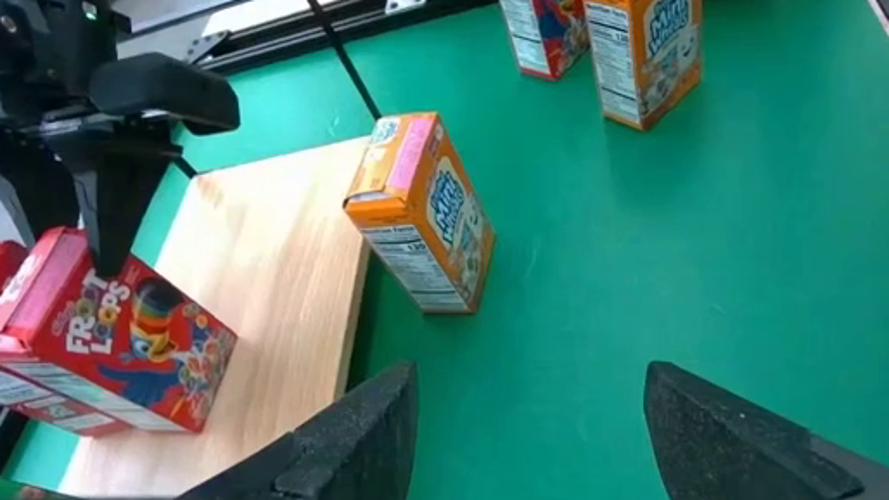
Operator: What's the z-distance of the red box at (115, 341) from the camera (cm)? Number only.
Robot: 30.6
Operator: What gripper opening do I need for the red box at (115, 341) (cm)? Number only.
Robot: 8.2
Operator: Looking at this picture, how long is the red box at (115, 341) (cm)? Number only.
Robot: 12.7
